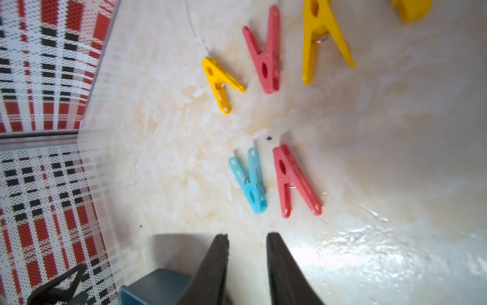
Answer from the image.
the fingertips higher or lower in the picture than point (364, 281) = higher
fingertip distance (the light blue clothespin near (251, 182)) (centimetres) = 6.7
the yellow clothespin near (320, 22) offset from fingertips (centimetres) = 4.6 to the right / 10.7 up / 6.5 forward
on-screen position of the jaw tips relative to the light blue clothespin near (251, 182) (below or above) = below
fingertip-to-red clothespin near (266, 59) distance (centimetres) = 12.2
